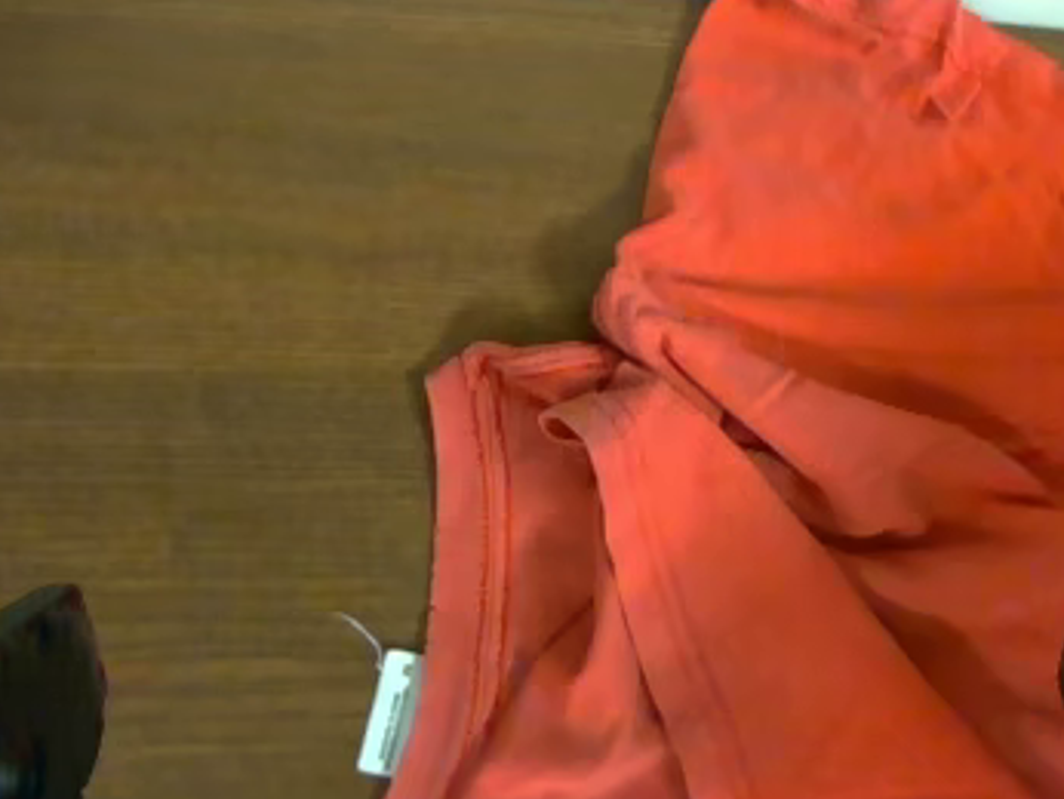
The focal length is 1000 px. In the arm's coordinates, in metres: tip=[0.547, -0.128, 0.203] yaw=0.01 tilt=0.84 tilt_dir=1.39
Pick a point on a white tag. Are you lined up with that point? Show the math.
White tag: pixel (385, 711)
Where the gripper would land, going straight down: (436, 652)
Offset right in the image ≈ -0.012 m
Offset up in the image ≈ -0.016 m
Image right, in the arm's axes = (cos(yaw), sin(yaw)) = (cos(0.01), sin(0.01)) = (1.000, 0.010)
Image up, in the arm's axes = (-sin(yaw), cos(yaw)) = (-0.010, 1.000)
Move = offset right × image right + offset up × image up = -0.012 × (1.000, 0.010) + (-0.016) × (-0.010, 1.000) = (-0.012, -0.016) m
Target = tip + move = (0.547, -0.128) + (-0.012, -0.016) = (0.535, -0.144) m
Distance to move = √((-0.012)² + (-0.016)²) = 0.02000 m
Lined up (within 0.02 m)? 0.02000 ≥ 0.02, so no
